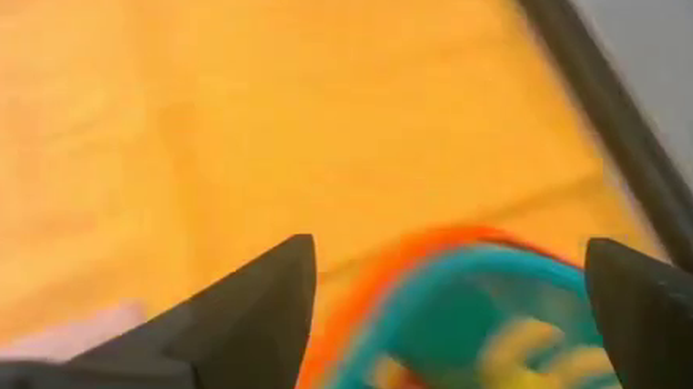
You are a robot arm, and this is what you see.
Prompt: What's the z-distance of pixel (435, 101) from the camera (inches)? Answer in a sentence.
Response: Pixel (435, 101) has a depth from the camera of 11.3 inches.

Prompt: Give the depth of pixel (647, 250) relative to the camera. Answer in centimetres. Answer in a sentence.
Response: From where the picture was taken, pixel (647, 250) is about 25.2 centimetres away.

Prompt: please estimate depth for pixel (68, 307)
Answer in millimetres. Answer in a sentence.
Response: Along the camera's viewing axis, pixel (68, 307) is 250 millimetres out.

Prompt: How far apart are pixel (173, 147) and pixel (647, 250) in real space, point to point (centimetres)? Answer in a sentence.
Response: The distance of pixel (173, 147) from pixel (647, 250) is about 25.4 centimetres.

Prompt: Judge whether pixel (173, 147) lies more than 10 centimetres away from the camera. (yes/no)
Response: Yes

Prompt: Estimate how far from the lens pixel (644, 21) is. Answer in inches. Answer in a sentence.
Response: The z-distance from the camera to pixel (644, 21) is 52.4 inches.

